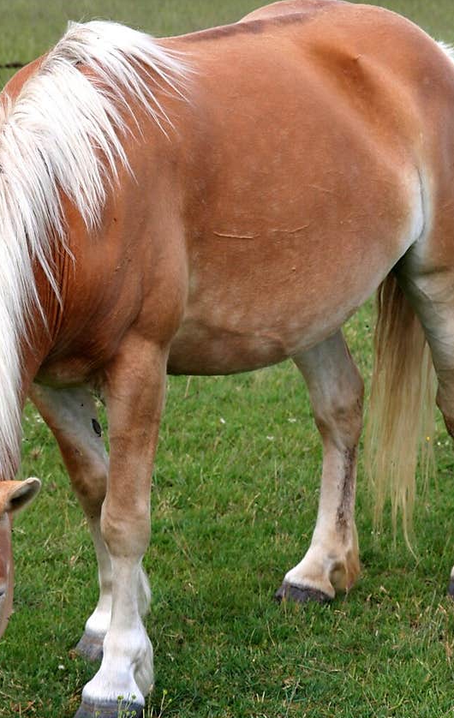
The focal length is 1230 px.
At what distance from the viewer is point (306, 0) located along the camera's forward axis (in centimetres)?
483

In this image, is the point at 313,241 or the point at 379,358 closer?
the point at 313,241

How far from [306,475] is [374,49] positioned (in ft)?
6.71

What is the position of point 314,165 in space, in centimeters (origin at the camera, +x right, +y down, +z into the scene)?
(29, -65, 417)

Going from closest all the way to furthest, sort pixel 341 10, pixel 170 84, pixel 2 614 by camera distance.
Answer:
1. pixel 2 614
2. pixel 170 84
3. pixel 341 10

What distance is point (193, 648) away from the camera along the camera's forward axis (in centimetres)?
434

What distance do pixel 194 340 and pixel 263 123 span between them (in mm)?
750

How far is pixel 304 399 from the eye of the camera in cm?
657

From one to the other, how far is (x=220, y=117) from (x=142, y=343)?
2.68ft

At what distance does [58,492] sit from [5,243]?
95.2 inches

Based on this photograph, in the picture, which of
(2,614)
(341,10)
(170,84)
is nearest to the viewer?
(2,614)

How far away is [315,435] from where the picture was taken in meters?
6.14

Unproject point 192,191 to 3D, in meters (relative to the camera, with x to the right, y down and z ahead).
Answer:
(-0.11, -0.52, 3.83)

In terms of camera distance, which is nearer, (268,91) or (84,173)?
(84,173)

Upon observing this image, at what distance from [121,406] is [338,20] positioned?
1.90 meters

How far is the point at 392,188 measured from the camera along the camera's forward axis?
4.42 m

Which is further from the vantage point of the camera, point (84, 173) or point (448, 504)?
point (448, 504)

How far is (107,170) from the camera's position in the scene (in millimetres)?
3549

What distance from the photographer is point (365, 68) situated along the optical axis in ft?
14.8

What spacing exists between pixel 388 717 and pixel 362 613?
80 cm

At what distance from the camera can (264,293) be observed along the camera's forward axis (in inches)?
160

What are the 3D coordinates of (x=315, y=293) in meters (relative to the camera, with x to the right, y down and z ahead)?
(0.30, -0.22, 4.20)

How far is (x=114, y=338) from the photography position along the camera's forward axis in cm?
360
